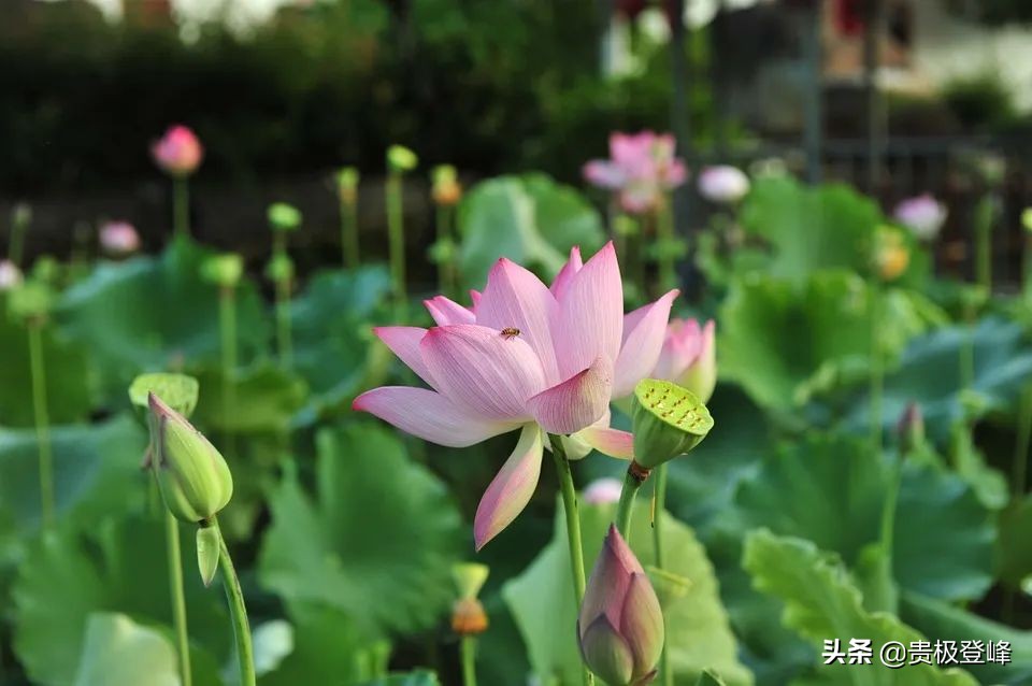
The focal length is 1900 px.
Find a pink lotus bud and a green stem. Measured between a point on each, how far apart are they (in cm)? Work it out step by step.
Pink lotus bud: at (689, 357), depth: about 168.1 cm
Green stem: at (41, 419), depth: about 271.1 cm
Difference across the image: about 83.5 cm
Depth difference = 271.1 - 168.1 = 103.0 cm
Distance = sqrt(difference across the image^2 + depth difference^2) = sqrt(83.5^2 + 103.0^2) = 132.6 cm
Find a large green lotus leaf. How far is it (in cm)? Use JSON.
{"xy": [854, 512], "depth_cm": 241.1}
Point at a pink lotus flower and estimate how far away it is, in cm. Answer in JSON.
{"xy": [525, 369], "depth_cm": 130.6}
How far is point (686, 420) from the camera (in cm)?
123.2
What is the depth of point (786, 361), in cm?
335.5
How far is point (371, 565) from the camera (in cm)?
263.9
